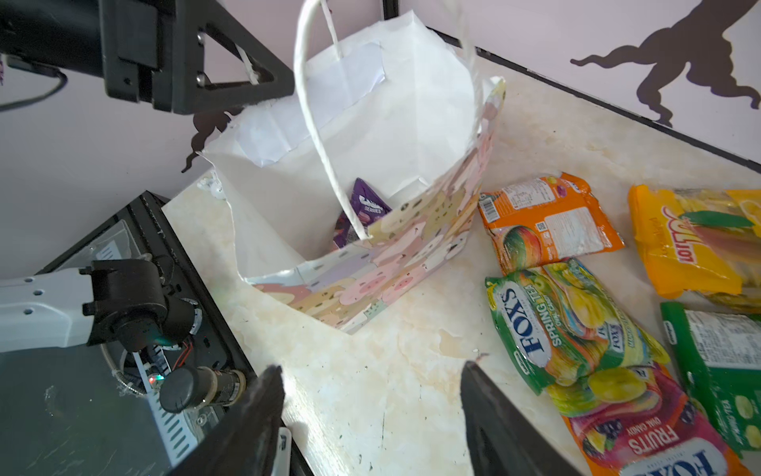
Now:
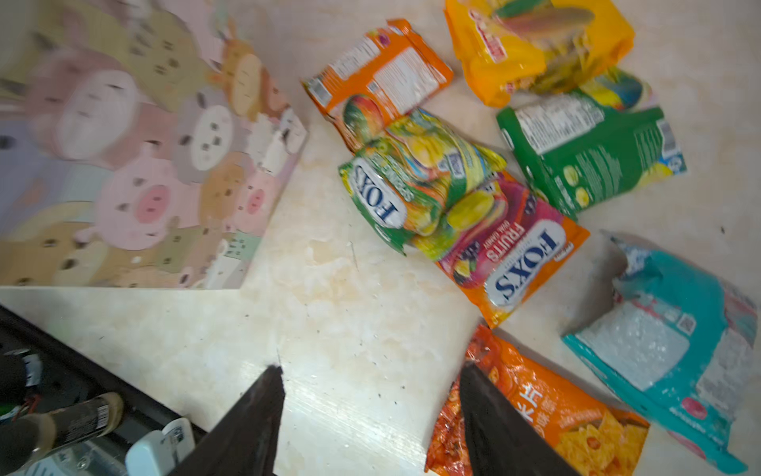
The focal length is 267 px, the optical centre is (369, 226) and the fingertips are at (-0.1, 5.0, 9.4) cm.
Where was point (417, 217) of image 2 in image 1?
[561, 367]
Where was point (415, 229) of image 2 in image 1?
[556, 377]
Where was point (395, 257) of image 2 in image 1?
[519, 387]
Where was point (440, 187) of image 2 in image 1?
[594, 350]
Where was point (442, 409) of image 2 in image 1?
out of view
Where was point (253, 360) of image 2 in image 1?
[360, 411]
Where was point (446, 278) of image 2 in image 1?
[570, 437]
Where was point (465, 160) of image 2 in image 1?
[626, 336]
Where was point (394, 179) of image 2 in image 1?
[546, 319]
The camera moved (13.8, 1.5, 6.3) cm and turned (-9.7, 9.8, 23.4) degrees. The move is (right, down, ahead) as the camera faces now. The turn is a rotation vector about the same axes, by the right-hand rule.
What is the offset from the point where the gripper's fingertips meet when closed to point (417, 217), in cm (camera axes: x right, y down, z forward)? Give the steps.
Same point in image 1: (561, 367)
Lens distortion: small
With the camera's turn undone = (561, 367) rotated by (9.7, -9.8, -23.4) degrees = (518, 239)
Parallax in x = 518 - 417 = 101 px
Pixels from centre = 518 - 369 = 149 px
Depth = (focal length * move right - pixels from centre * move ahead) / parallax = (267 * 13.8 - 149 * 6.3) / 101 = (3684.6 - 938.7) / 101 = 2745.9 / 101 = 27.2 cm
Right of the camera = (x - centre x) * depth / focal length = (417 - 369) * 27.2 / 267 = 4.9 cm
Down from the camera = (y - centre y) * depth / focal length = (217 - 226) * 27.2 / 267 = -0.9 cm
Offset = (right, down, depth) - fingertips = (4.9, -0.9, 27.2) - (-0.1, 5.0, 9.4) = (5.0, -5.9, 17.8) cm
Between the fingers? no
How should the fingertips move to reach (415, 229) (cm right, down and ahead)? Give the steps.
Same point in image 1: (556, 377)
Lens distortion: small
With the camera's turn undone = (556, 377) rotated by (9.7, -9.8, -23.4) degrees = (516, 248)
Parallax in x = 516 - 415 = 101 px
Pixels from centre = 516 - 369 = 147 px
Depth = (focal length * move right - pixels from centre * move ahead) / parallax = (267 * 13.8 - 147 * 6.3) / 101 = (3684.6 - 926.1) / 101 = 2758.5 / 101 = 27.3 cm
Right of the camera = (x - centre x) * depth / focal length = (415 - 369) * 27.3 / 267 = 4.7 cm
Down from the camera = (y - centre y) * depth / focal length = (229 - 226) * 27.3 / 267 = 0.3 cm
Offset = (right, down, depth) - fingertips = (4.7, 0.3, 27.3) - (-0.1, 5.0, 9.4) = (4.8, -4.7, 17.9) cm
Between the fingers? no
